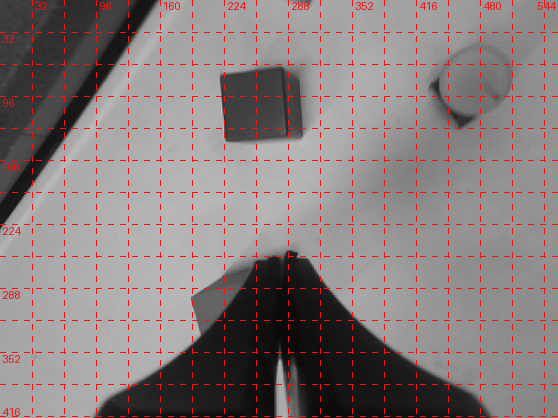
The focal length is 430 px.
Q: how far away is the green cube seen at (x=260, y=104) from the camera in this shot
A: 267 mm
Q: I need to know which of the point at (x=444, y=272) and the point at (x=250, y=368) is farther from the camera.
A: The point at (x=444, y=272)
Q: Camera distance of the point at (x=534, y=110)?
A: 272 mm
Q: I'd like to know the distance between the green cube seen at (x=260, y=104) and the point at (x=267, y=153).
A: 65 mm
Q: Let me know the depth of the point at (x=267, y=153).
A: 327 mm
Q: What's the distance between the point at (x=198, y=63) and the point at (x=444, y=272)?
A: 240 mm
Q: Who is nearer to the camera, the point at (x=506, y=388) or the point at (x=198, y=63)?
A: The point at (x=506, y=388)
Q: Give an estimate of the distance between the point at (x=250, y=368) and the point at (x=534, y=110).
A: 276 mm
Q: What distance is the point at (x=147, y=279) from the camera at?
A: 369 mm
